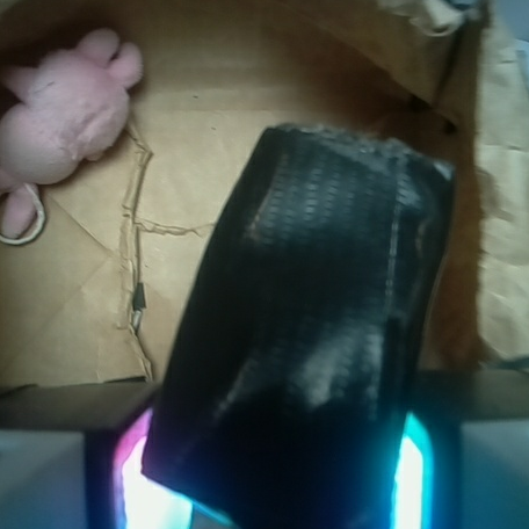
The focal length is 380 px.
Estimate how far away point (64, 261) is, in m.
0.194
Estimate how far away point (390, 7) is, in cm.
12.3
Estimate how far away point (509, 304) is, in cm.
10.7
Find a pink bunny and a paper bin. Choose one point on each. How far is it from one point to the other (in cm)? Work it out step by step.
Pink bunny: at (53, 109), depth ≈ 15.8 cm
Paper bin: at (505, 219), depth ≈ 10.4 cm
Gap in the image plane ≈ 16.6 cm
Depth gap = 15.8 - 10.4 = 5.4 cm
Total distance = √(gap in the image plane² + depth gap²) = √(16.6² + 5.4²) = 17.5 cm
